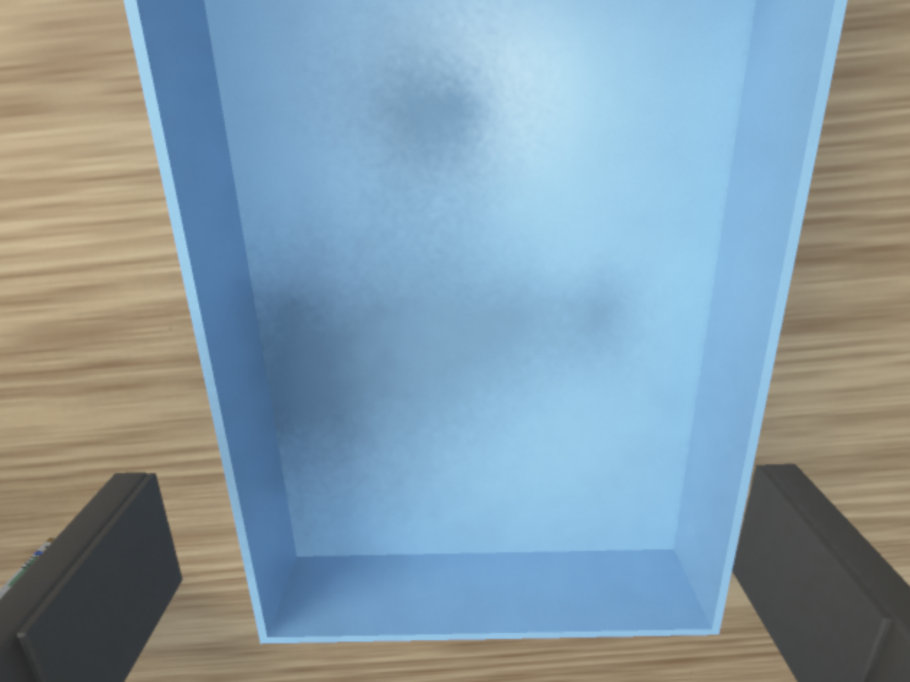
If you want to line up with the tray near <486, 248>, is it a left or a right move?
Right
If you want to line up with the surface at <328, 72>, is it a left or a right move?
Left
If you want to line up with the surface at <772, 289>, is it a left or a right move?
Right
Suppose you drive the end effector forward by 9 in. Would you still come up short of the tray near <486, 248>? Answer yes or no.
No
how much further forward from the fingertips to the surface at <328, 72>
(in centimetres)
12.8 cm
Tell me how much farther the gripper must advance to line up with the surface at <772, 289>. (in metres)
0.088 m
